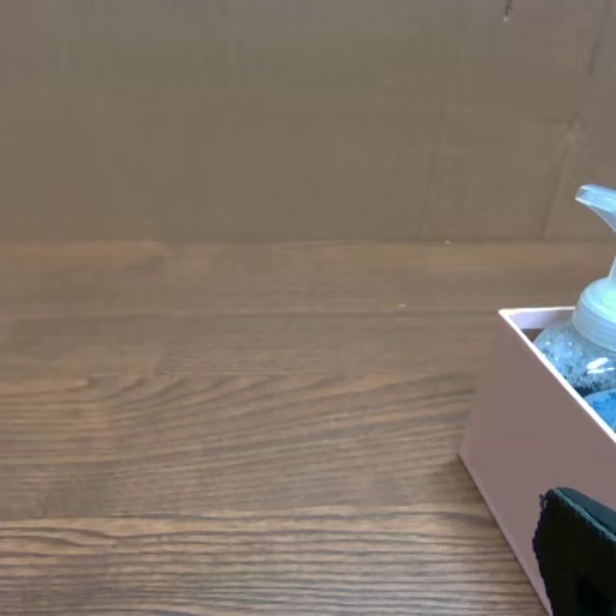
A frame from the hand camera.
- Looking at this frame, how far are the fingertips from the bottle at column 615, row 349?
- ~8.6 inches.
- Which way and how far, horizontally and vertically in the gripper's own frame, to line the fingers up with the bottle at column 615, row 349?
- Right 6.1 inches; down 2.1 inches.
